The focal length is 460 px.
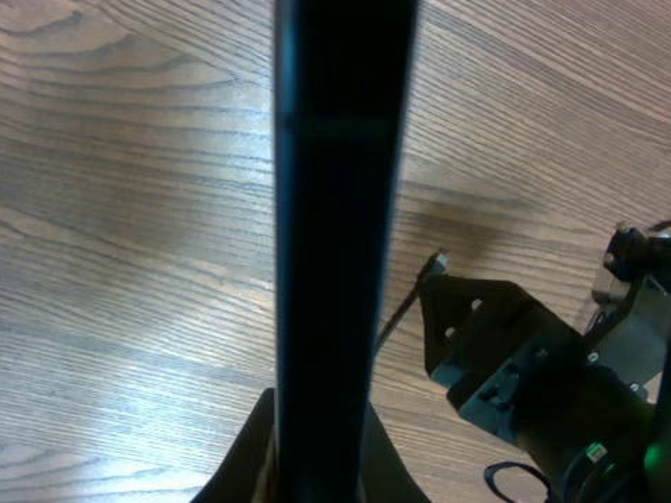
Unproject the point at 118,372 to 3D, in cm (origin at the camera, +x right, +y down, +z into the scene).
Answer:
(-15.2, 8.5, 30.4)

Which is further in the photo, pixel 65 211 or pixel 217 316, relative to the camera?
pixel 217 316

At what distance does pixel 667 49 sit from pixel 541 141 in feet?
0.39

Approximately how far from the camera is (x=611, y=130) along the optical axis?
1.212ft

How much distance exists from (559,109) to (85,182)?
33.6 centimetres

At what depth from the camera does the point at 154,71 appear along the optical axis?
10.33 inches

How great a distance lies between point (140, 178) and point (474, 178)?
0.771 ft

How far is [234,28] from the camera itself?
26.9cm

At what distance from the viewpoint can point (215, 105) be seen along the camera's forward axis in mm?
278

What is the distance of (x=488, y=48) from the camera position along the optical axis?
0.32 meters

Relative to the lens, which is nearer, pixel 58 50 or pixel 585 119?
pixel 58 50

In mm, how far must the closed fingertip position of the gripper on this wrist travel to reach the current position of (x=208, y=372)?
250

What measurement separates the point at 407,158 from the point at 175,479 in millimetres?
299

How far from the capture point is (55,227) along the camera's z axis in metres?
0.27

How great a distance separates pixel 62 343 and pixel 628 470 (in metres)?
0.31

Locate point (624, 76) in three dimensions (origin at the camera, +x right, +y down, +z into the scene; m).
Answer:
(0.216, -0.132, 0.359)

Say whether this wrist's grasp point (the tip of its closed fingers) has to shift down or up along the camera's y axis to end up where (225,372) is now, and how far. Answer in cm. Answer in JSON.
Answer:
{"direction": "down", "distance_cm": 5.5}

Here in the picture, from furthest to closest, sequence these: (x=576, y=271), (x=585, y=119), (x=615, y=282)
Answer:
(x=576, y=271) > (x=585, y=119) > (x=615, y=282)

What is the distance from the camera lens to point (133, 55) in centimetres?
25.7

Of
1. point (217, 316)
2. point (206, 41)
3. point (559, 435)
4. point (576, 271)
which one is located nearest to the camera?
point (559, 435)

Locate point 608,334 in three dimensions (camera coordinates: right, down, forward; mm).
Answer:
(128, 39, 224)

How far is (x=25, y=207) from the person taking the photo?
26.0cm

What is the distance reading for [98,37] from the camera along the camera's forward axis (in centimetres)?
24.9

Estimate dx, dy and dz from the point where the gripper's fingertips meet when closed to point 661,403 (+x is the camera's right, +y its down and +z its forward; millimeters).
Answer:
(111, 14, 55)

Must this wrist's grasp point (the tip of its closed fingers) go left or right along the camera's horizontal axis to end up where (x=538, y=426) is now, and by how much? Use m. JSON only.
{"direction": "right", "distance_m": 0.103}

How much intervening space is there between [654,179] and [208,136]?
1.182 ft
